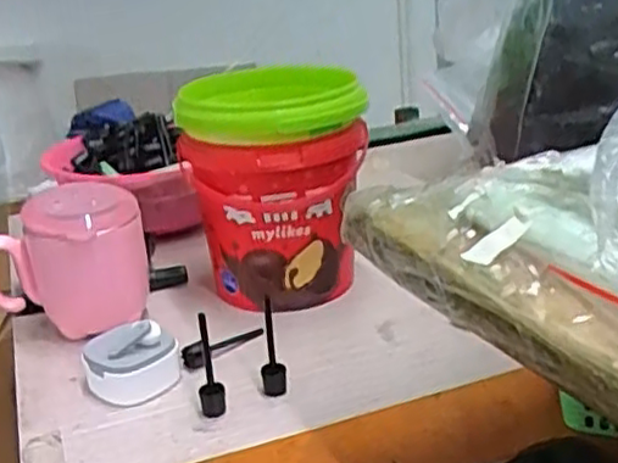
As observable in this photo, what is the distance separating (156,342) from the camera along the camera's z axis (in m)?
0.469

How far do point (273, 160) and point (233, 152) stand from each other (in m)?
0.028

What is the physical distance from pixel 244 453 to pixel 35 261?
226 mm

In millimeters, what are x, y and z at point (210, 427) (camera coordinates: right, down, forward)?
(-56, 112, 446)

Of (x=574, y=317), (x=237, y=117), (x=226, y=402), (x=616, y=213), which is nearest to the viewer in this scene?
(x=616, y=213)

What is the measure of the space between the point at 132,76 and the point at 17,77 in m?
0.241

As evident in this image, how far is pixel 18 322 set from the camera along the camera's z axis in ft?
1.885

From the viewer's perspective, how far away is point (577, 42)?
1.416ft

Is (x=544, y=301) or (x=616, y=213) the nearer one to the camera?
(x=616, y=213)

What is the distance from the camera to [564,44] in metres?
0.435

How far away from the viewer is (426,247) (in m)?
0.310

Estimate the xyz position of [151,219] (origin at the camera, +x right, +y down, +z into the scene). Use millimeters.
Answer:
(-137, -10, 682)

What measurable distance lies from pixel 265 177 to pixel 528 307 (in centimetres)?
28.3

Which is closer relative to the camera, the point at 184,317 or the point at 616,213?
the point at 616,213

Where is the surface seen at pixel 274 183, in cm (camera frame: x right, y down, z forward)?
(-2.3, -3.2, 51.8)

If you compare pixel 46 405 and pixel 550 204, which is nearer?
pixel 550 204

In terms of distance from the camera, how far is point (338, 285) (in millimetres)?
573

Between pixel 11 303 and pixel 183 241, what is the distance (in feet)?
0.611

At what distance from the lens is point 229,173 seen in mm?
521

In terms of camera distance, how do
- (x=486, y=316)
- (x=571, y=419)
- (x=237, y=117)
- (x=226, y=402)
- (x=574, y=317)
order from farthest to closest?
(x=237, y=117)
(x=226, y=402)
(x=571, y=419)
(x=486, y=316)
(x=574, y=317)

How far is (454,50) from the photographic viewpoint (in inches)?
29.68

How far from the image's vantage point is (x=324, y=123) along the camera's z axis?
1.681 ft

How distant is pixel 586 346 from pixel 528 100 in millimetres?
251
